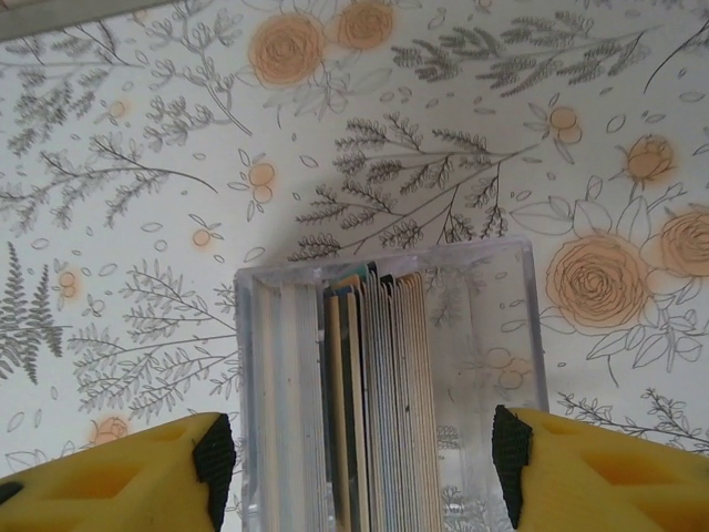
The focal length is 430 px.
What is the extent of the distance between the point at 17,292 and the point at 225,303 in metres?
0.121

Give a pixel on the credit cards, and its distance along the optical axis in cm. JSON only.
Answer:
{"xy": [382, 388], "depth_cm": 12.2}

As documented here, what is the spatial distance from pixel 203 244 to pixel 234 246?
0.017 m

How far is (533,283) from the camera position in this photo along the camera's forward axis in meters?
0.182

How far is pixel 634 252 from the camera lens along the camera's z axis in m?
0.176

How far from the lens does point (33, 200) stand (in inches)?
9.17

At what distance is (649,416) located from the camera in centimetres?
16.8

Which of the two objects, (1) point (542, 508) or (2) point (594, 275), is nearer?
(1) point (542, 508)

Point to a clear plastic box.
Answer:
(504, 333)

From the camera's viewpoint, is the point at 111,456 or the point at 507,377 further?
the point at 507,377

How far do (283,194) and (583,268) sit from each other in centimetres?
13.7

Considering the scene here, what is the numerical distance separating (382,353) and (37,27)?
28.1 centimetres

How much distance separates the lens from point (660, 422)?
16.7cm

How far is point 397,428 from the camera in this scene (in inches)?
4.77

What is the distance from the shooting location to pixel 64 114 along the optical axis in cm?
23.6

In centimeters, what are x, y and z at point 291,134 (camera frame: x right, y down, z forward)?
(-3.2, -6.3, 21.0)

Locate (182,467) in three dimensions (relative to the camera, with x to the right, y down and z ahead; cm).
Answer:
(-2.8, 3.2, 6.9)

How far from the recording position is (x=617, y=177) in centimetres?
18.0

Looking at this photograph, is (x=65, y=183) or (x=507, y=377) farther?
(x=65, y=183)
